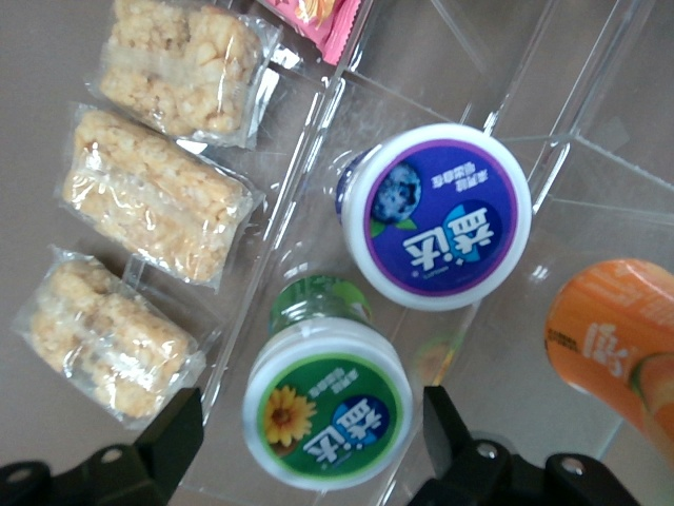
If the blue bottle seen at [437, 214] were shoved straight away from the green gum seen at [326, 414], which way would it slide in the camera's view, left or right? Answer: Right
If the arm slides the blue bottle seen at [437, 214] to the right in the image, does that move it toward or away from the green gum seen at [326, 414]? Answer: Away from
